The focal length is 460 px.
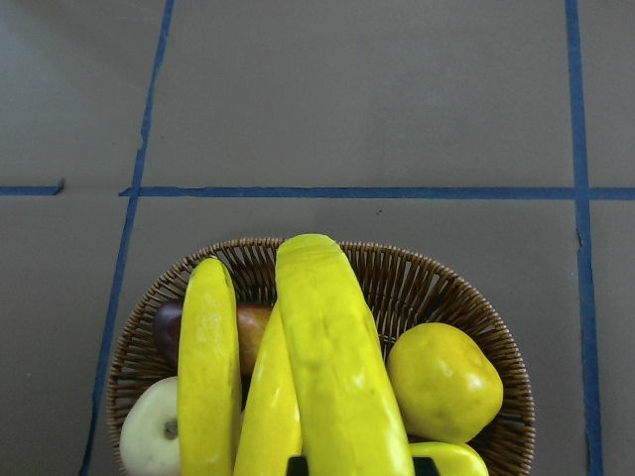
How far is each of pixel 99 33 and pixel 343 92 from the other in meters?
0.296

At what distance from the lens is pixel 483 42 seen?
41.2cm

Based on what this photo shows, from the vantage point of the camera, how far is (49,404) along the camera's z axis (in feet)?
1.368

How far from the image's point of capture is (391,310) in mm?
363

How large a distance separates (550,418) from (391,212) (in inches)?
7.68

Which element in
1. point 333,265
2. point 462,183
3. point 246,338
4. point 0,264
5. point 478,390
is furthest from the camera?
point 0,264

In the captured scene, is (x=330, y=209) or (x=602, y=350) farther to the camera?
(x=330, y=209)

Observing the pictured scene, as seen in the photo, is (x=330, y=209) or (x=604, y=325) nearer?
(x=604, y=325)

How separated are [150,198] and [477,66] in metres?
0.328

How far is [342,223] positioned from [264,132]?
0.396ft

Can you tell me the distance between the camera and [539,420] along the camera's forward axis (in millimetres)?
332

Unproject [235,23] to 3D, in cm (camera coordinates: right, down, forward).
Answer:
(-8.6, -22.2, 47.6)

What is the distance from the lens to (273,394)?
0.263 metres

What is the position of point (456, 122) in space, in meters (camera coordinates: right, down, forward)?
(0.120, -0.099, 0.399)

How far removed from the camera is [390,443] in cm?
10.8

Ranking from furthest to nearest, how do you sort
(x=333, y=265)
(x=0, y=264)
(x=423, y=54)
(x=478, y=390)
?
(x=0, y=264), (x=423, y=54), (x=478, y=390), (x=333, y=265)

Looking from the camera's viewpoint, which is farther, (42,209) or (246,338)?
(42,209)

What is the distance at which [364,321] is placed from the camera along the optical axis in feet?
0.418

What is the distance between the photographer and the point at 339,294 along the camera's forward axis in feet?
0.424

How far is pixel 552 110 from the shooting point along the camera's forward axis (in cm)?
38.4

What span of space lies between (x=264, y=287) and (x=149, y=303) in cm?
9.4

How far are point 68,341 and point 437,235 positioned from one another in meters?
0.349

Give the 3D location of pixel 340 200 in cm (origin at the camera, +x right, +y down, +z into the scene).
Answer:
(1.9, -3.2, 40.5)
